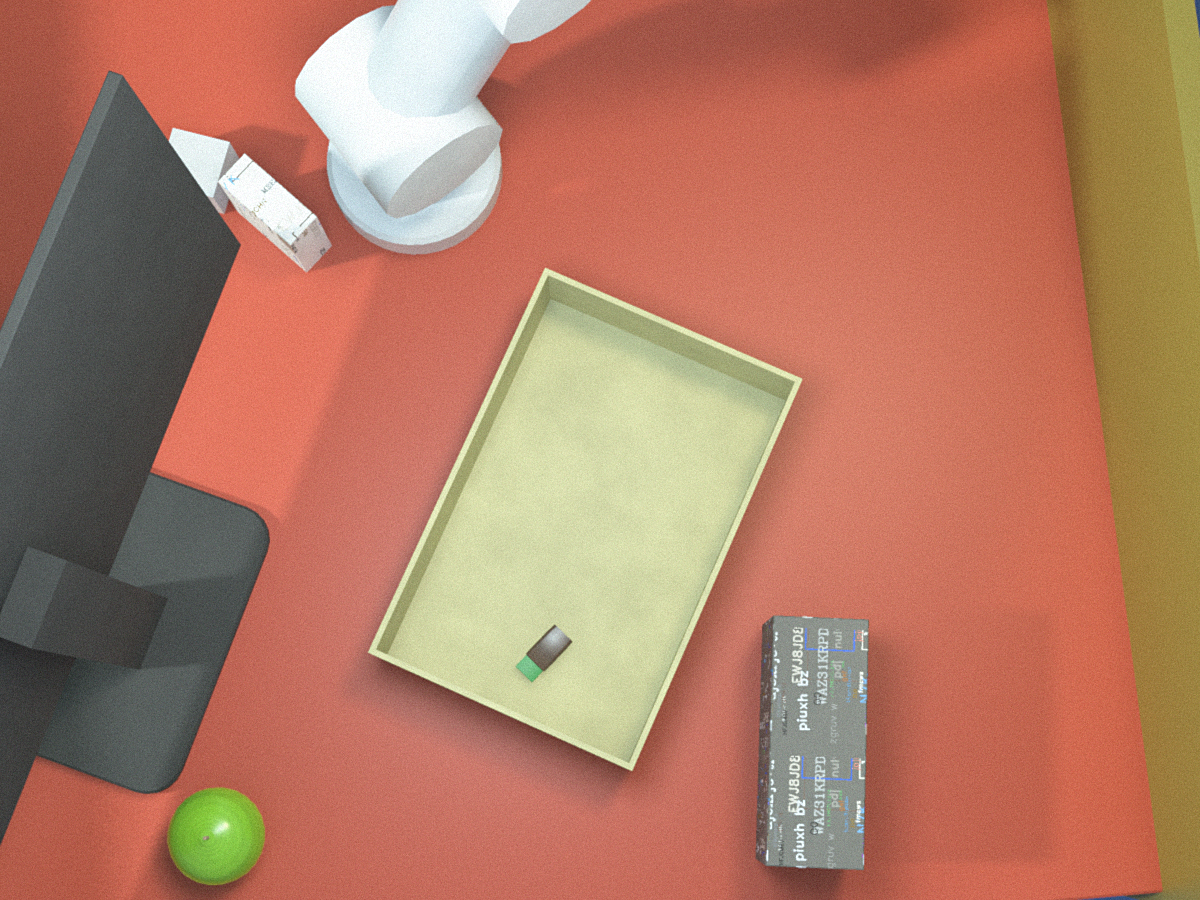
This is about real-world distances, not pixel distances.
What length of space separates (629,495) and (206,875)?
404mm

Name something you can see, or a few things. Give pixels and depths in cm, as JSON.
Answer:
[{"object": "box", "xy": [812, 742], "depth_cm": 130.6}, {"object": "plug", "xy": [544, 653], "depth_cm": 140.0}]

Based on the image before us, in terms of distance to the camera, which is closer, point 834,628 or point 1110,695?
point 834,628

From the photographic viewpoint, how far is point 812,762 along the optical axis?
1304 mm

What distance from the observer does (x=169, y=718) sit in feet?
4.570

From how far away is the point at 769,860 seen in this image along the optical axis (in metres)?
1.294

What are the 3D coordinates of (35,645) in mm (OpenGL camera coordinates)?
(-333, -115, -1138)

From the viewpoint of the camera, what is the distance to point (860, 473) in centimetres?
143.1

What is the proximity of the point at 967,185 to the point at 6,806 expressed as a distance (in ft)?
2.711

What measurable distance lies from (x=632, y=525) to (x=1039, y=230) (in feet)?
1.256

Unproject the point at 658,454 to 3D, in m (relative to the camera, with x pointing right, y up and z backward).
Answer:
(0.043, -0.003, -1.431)

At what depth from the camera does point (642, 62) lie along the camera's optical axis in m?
1.482

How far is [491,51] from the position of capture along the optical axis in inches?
48.64

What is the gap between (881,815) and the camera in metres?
1.392

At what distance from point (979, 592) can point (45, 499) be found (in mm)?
671

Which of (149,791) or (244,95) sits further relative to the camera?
(244,95)

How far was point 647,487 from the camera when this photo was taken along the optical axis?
1427mm
